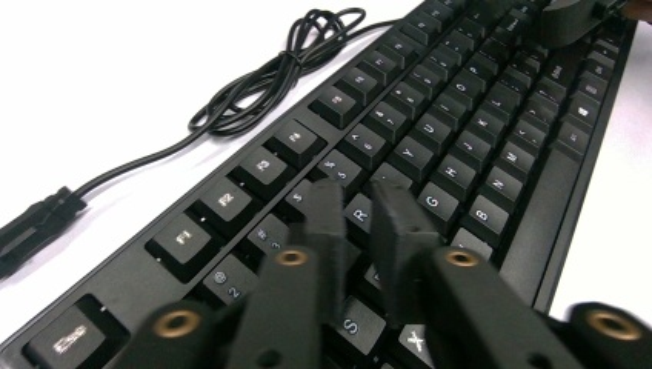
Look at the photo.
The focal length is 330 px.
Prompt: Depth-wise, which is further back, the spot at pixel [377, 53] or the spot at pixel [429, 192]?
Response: I'd go with the spot at pixel [377, 53].

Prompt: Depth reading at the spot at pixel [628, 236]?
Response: I'd estimate 0.159 metres.

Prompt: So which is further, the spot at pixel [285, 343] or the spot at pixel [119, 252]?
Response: The more distant is the spot at pixel [119, 252].

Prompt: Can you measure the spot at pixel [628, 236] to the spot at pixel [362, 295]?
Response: 0.143 metres

